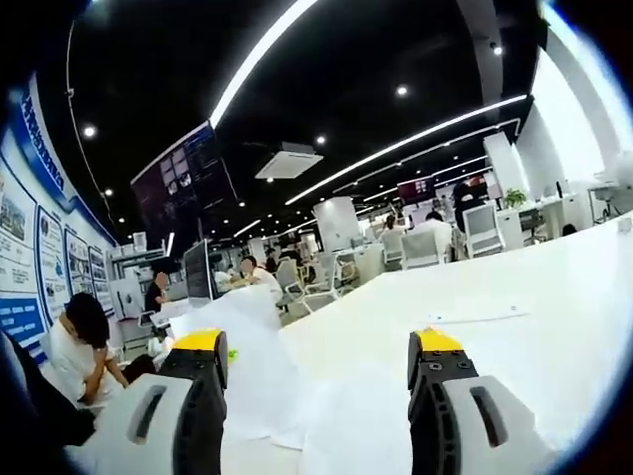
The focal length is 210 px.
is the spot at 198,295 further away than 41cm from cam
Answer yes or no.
Yes
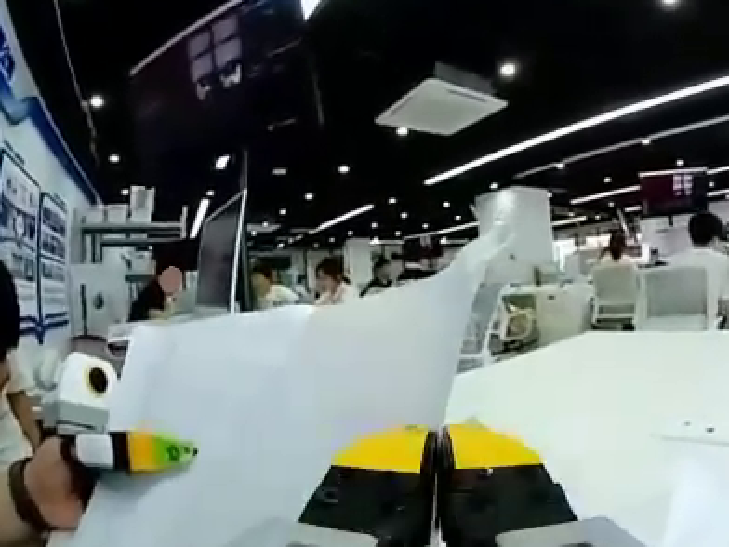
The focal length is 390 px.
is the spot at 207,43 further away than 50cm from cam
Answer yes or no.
Yes
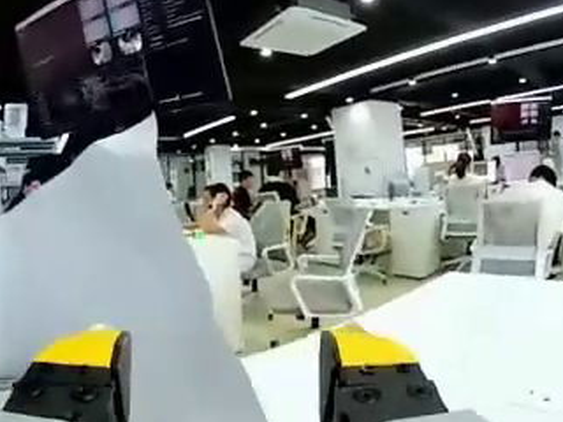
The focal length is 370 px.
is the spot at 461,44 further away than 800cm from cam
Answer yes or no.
No
